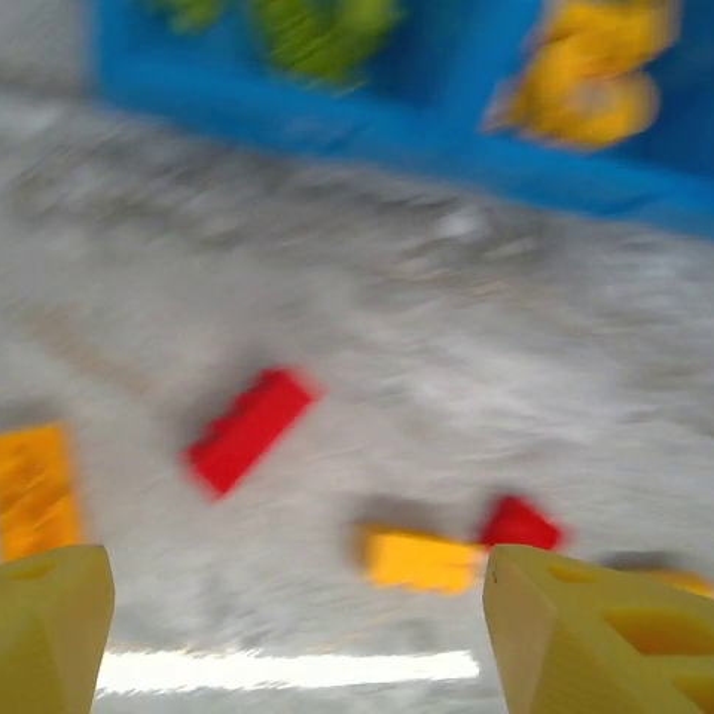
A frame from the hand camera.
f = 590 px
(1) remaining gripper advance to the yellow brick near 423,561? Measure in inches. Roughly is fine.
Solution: 5
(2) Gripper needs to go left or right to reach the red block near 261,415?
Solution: left
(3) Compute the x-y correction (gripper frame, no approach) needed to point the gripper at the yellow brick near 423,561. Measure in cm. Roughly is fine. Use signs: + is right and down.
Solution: 6, 12
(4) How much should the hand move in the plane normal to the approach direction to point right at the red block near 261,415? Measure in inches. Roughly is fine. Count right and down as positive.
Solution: -1, 2
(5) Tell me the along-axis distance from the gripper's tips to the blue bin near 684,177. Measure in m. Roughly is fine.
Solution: 0.22
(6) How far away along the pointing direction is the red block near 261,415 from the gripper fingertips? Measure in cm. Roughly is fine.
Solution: 14
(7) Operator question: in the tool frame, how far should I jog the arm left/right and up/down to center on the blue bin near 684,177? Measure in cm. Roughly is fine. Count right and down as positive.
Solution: 19, -3
